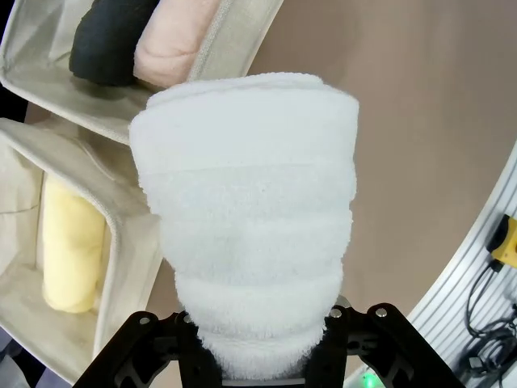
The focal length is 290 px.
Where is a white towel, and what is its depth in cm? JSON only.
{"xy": [250, 225], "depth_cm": 7.9}
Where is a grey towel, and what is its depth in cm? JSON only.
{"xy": [108, 40], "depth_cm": 20.4}
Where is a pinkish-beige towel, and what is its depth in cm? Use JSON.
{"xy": [174, 44], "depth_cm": 19.8}
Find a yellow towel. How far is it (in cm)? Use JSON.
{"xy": [71, 250], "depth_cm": 28.3}
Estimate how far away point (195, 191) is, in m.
0.079
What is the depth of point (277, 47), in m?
0.264
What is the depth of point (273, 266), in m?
0.082
